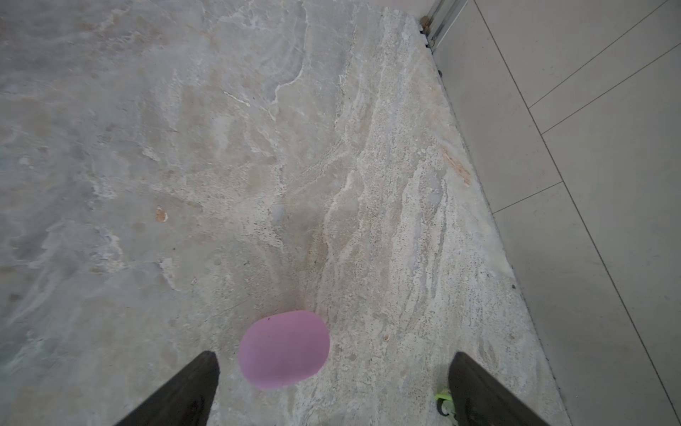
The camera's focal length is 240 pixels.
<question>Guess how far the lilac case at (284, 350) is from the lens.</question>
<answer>15.7 cm.</answer>
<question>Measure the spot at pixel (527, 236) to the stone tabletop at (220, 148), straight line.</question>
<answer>35.7 cm.</answer>
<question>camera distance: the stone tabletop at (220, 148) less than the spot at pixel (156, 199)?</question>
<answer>No.</answer>
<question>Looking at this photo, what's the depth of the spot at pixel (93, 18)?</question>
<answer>22.0 cm.</answer>
